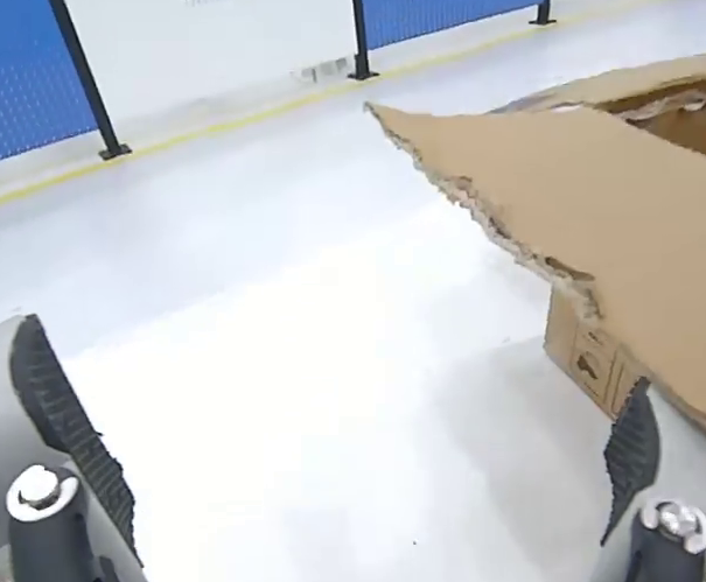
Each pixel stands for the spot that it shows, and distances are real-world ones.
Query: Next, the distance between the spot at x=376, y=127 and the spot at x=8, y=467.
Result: ~2.64 meters.
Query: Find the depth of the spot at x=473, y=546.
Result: ~0.26 meters.
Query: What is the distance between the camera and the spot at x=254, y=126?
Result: ~2.77 meters.
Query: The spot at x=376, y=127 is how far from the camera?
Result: ~2.60 meters.
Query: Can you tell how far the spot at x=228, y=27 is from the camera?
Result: ~2.79 meters.
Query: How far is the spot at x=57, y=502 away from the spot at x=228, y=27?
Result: ~3.07 meters.
